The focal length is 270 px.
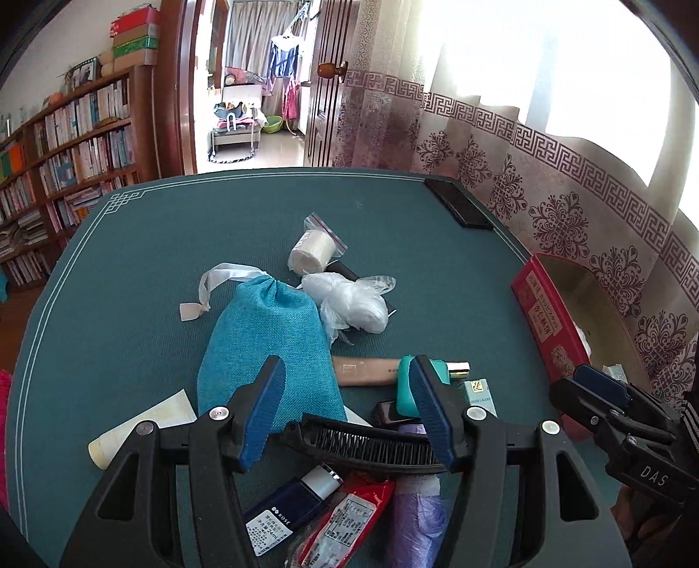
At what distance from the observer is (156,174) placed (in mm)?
1074

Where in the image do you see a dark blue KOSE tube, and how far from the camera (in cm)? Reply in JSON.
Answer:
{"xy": [284, 511], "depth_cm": 11.6}

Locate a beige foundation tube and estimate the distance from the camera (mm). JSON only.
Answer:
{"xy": [363, 370], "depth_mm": 206}

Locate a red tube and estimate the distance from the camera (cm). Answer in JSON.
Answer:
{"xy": [350, 516], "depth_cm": 11.7}

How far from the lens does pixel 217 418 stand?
0.231 feet

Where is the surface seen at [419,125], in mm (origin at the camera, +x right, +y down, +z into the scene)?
(172, -386, 517)

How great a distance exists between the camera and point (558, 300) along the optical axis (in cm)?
23.1

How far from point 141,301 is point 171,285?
0.038 m

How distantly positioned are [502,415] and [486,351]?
0.071 metres

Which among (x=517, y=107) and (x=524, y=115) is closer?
(x=524, y=115)

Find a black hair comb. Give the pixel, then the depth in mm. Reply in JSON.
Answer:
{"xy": [371, 446], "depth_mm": 138}

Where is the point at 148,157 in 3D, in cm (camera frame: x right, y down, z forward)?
(-99.3, -68.1, 95.1)

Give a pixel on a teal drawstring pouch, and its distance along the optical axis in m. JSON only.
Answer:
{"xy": [262, 345], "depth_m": 0.165}

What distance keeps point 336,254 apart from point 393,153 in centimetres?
45.0

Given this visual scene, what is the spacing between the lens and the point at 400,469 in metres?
0.127

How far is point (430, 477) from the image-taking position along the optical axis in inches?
5.28

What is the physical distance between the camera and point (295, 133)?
363.8cm

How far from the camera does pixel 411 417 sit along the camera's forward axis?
16.7 cm

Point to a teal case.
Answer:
(404, 387)

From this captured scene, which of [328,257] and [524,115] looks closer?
[328,257]

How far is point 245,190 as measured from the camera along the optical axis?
1.266ft

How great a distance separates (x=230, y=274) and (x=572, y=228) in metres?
0.519

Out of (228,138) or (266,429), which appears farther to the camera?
(228,138)
